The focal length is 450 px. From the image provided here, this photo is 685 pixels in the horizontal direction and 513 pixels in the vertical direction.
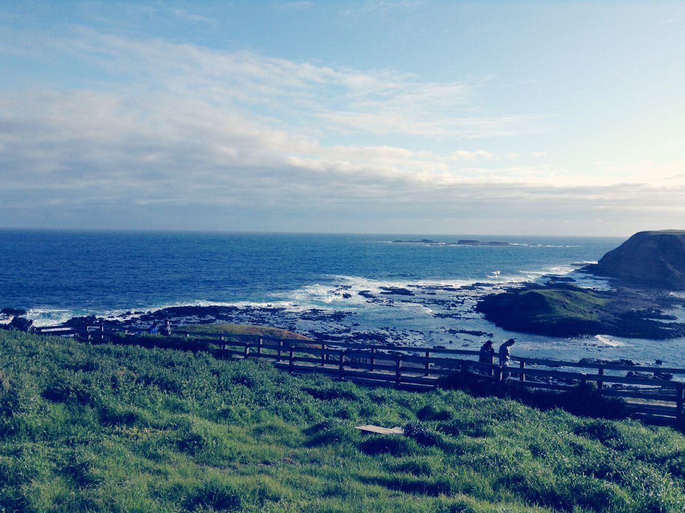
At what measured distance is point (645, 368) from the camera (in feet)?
51.4

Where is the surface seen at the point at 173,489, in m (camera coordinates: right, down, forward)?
(-2.69, 3.71, 7.09)

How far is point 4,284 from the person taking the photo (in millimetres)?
65274

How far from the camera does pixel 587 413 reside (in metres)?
14.3

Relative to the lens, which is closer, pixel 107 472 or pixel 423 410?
pixel 107 472

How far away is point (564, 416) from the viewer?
1298 cm

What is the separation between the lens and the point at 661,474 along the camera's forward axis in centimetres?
806

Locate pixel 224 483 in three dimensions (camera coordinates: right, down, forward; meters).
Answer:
(-1.89, 3.65, 7.13)

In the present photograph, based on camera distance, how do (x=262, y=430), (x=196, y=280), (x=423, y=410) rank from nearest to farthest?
(x=262, y=430) → (x=423, y=410) → (x=196, y=280)

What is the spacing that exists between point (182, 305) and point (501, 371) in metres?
48.0

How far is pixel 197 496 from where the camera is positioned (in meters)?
6.88

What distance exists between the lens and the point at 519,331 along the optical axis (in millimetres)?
45538

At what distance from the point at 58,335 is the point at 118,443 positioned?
1760 cm

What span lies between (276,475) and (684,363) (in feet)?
123

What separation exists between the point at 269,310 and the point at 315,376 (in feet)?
121

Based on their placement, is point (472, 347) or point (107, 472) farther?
point (472, 347)

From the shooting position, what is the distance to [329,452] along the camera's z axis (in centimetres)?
935

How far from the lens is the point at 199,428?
31.8 ft

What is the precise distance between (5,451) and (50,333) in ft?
54.8

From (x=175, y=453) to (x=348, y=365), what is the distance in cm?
1024

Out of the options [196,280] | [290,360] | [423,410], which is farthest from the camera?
[196,280]

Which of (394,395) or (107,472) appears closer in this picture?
(107,472)

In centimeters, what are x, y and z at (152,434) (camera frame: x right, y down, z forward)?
(-406, 382, 954)
